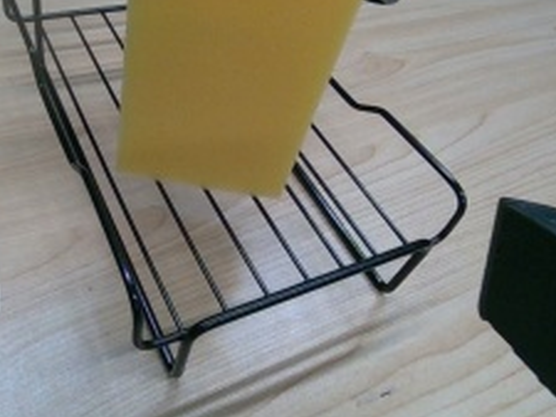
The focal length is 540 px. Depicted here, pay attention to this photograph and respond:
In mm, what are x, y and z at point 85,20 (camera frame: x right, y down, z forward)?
(-122, -120, 322)

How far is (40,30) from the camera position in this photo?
0.866 ft

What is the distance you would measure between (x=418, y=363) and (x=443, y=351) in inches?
0.58

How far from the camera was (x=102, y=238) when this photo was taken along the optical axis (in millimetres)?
232

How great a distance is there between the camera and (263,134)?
19.7 cm

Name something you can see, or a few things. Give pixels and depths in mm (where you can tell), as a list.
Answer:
- black wire rack [253, 247]
- yellow sponge [240, 38]: 167 mm

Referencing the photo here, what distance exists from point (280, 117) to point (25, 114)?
150mm

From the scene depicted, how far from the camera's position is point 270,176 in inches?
8.43

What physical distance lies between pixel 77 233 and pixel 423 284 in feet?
0.536

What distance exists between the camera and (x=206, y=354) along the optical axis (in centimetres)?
21.5

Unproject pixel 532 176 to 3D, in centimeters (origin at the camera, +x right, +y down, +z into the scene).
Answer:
(14.7, -2.0, 34.6)

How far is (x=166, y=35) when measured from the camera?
0.535 ft

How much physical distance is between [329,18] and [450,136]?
20.4 cm

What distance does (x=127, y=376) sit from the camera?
7.85 inches

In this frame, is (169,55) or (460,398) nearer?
(169,55)

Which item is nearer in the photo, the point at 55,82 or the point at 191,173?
the point at 191,173

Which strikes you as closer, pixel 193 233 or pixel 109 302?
pixel 109 302

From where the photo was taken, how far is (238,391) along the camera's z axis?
0.210 metres
